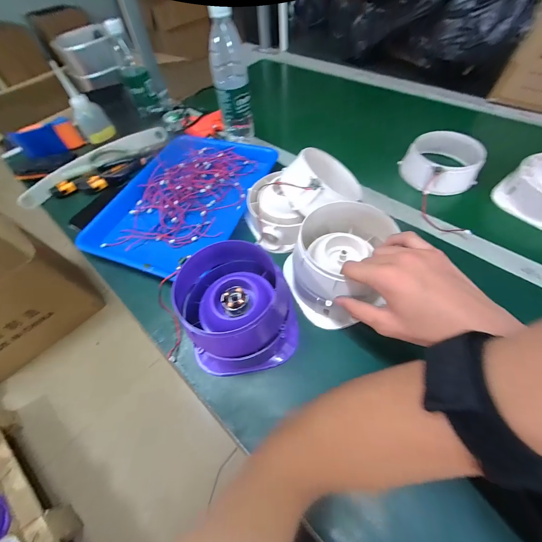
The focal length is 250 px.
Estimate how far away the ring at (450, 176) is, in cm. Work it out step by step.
Endpoints: (398, 162), (485, 161)
Physical size: about 15.7 cm
Size in the image = sqrt((485 - 398)^2 + (162 - 161)^2) = 87 px
Depth = focal length * physical size / size in the image = 250 * 15.7 / 87 = 45.1 cm
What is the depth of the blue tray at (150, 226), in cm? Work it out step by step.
Endpoints: (75, 244), (276, 152)
Physical size: about 41.7 cm
Size in the image = sqrt((276 - 75)^2 + (244 - 152)^2) = 221 px
Depth = focal length * physical size / size in the image = 250 * 41.7 / 221 = 47.2 cm
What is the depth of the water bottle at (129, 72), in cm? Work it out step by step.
Endpoints: (110, 18), (152, 115)
Physical size: about 25.7 cm
Size in the image = sqrt((152 - 110)^2 + (115 - 18)^2) = 106 px
Depth = focal length * physical size / size in the image = 250 * 25.7 / 106 = 60.6 cm
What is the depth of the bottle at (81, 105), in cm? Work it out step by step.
Endpoints: (51, 60), (105, 142)
Physical size: about 20.0 cm
Size in the image = sqrt((105 - 51)^2 + (142 - 60)^2) = 98 px
Depth = focal length * physical size / size in the image = 250 * 20.0 / 98 = 51.0 cm
